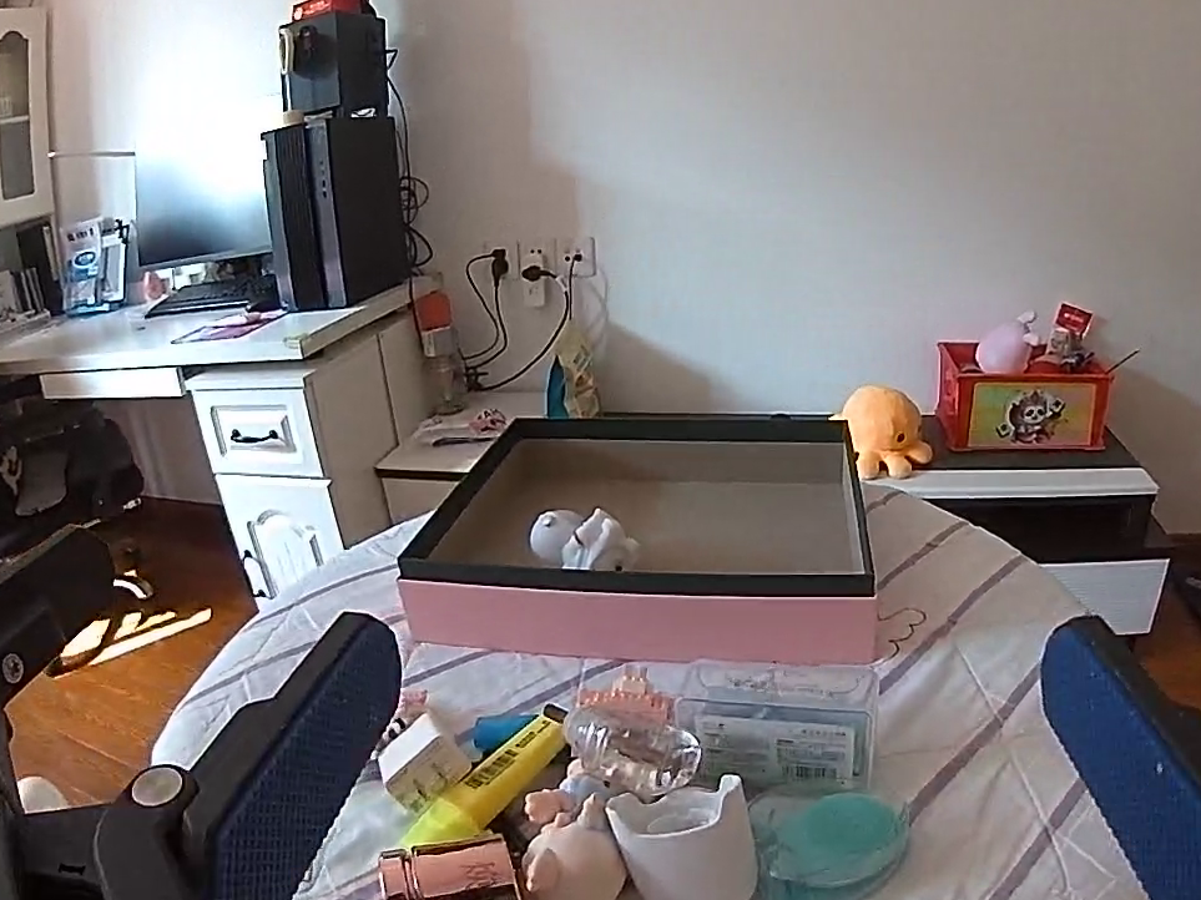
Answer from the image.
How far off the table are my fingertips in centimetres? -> 20.2 cm.
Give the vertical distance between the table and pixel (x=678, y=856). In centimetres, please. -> 3.3 cm.
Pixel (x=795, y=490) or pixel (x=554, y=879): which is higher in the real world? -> Pixel (x=554, y=879).
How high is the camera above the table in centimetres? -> 28.0 cm.
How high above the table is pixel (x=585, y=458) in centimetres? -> 2.2 cm.
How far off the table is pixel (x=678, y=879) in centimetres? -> 2.2 cm.
